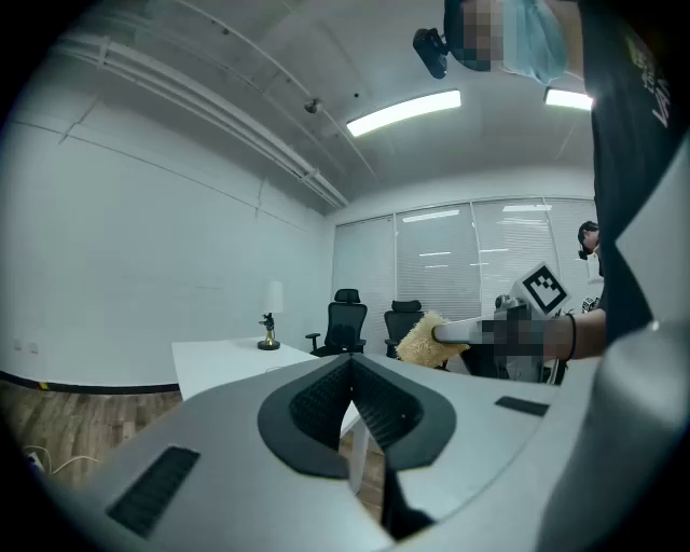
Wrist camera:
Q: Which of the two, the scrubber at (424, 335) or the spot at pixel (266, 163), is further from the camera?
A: The spot at pixel (266, 163)
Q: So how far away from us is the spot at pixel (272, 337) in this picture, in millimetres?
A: 861 mm
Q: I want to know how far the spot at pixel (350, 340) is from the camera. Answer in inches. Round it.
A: 75 in
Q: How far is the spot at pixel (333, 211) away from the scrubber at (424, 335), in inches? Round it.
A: 125 in
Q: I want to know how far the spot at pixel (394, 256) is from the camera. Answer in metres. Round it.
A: 2.35 m
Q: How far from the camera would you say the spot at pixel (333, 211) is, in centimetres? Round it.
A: 308 cm
